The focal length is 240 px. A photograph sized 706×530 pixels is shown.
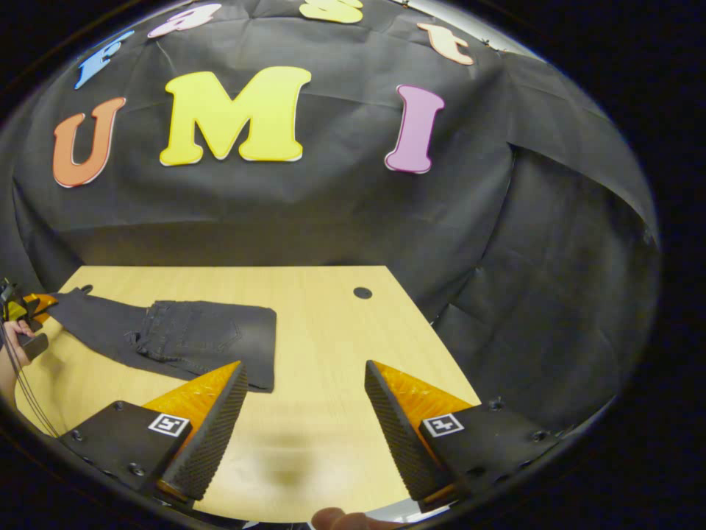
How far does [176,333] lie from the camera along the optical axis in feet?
1.108

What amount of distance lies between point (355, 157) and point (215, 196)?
0.356 meters

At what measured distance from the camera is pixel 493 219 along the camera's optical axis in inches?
30.12

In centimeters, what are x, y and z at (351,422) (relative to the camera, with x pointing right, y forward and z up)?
(1.3, 31.5, -30.0)

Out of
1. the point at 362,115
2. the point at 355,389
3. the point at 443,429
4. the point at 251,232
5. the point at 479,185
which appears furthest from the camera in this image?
the point at 479,185

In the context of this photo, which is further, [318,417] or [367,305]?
[367,305]

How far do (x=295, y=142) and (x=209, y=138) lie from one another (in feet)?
0.660

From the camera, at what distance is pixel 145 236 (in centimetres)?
44.9

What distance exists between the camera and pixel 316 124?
1.459ft

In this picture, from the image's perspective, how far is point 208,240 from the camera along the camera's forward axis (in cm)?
53.1

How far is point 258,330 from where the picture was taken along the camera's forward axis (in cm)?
42.6

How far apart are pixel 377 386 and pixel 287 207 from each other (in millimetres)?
522

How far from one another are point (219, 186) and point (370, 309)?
51.0cm

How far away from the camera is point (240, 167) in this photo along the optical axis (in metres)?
0.446

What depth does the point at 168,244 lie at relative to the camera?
49.3cm

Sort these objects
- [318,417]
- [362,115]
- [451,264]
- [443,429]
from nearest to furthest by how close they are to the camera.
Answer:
[443,429] → [318,417] → [362,115] → [451,264]

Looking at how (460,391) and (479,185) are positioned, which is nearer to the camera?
(460,391)

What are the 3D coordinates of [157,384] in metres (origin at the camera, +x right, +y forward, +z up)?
(-0.334, 0.253, -0.247)

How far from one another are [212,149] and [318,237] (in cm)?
38.8

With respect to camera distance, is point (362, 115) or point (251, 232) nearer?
point (362, 115)

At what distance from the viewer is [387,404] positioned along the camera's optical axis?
9.8cm

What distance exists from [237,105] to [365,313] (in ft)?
2.131

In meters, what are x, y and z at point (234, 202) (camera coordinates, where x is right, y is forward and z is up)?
(-0.275, 0.487, 0.174)
